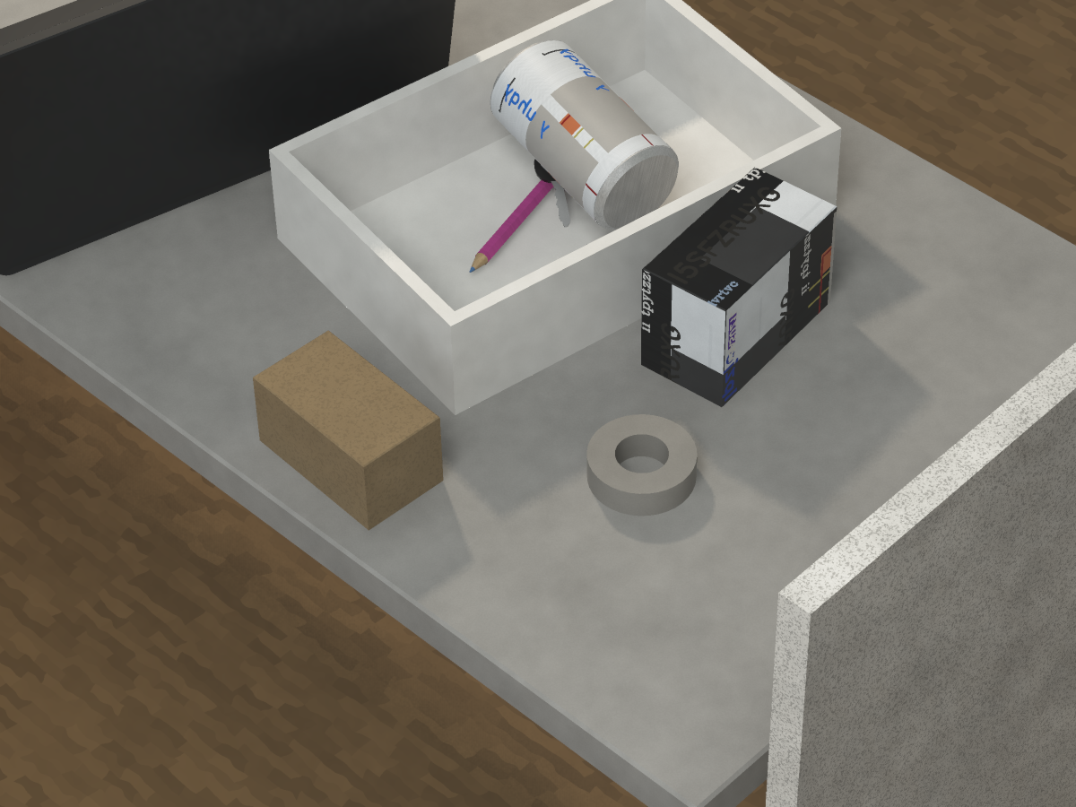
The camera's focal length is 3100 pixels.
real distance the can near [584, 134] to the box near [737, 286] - 0.16 m
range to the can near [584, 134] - 1.94 m
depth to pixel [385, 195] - 2.02 m
